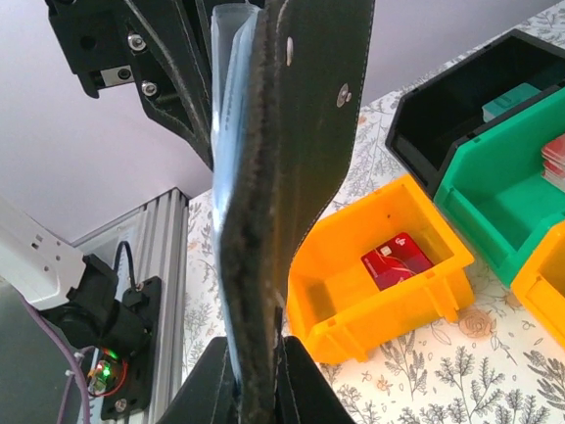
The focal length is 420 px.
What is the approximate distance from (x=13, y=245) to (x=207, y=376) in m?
0.410

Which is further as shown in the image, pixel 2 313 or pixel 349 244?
pixel 2 313

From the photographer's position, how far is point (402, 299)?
1.144 feet

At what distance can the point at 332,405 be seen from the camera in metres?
0.063

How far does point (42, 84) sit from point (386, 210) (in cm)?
54.5

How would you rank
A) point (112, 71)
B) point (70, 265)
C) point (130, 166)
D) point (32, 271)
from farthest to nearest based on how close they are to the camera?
1. point (130, 166)
2. point (70, 265)
3. point (32, 271)
4. point (112, 71)

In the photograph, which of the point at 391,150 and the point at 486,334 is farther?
the point at 391,150

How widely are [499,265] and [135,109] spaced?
559 mm

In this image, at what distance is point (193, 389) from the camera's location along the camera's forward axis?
2.63 inches

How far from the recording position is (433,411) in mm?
350

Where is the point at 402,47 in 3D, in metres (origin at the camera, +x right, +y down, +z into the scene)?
(0.184, -0.252, 0.656)

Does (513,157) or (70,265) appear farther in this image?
(70,265)

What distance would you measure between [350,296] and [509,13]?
50.4 cm

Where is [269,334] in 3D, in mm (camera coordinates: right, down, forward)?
(-2, 21, 72)

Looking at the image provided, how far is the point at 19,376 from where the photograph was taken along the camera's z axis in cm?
63.6

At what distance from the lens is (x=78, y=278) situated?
455 millimetres

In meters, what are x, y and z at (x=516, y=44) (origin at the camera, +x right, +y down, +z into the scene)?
(0.259, -0.186, 0.481)

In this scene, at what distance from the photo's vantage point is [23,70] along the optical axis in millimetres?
601

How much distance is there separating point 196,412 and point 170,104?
13.0 cm

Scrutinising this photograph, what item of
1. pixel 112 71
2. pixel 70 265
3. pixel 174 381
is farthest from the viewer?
pixel 174 381

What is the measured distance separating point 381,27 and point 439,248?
387mm

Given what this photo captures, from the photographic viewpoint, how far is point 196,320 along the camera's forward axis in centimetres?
54.2

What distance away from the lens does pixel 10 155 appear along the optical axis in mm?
691
